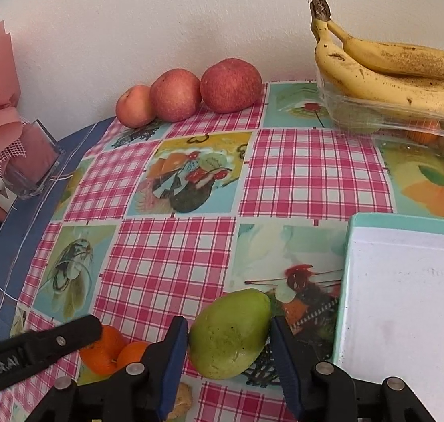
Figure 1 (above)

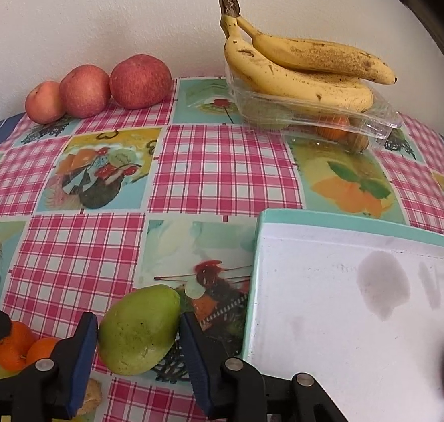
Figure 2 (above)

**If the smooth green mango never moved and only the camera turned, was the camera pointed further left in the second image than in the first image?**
no

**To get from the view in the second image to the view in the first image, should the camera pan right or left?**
left

